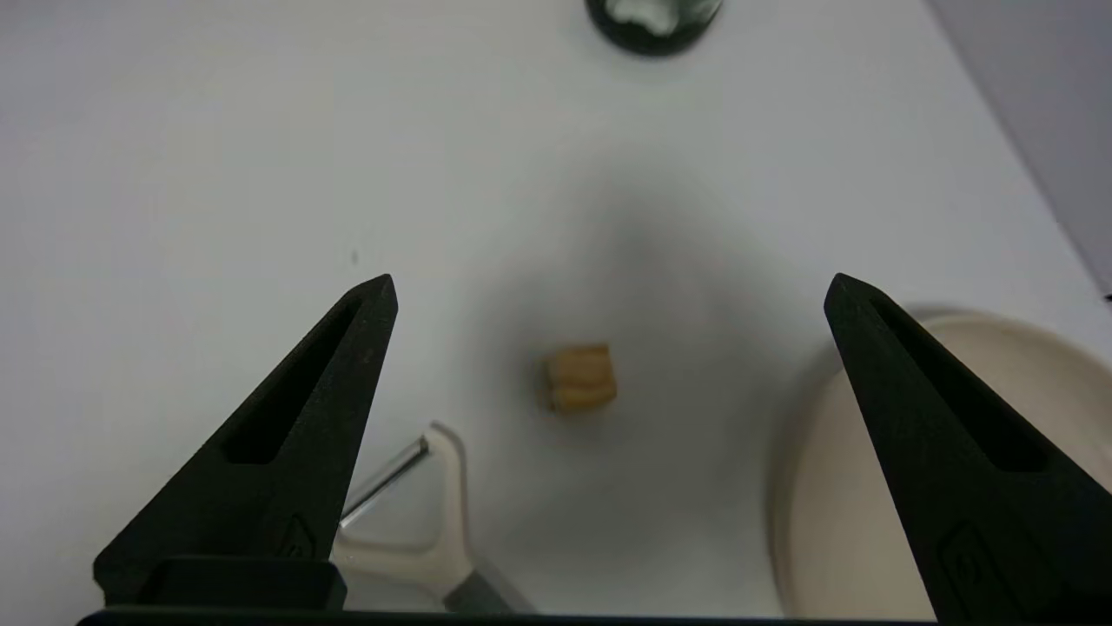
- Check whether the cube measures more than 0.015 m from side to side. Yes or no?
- yes
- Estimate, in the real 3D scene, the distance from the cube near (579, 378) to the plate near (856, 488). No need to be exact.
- I'd say 0.15 m.
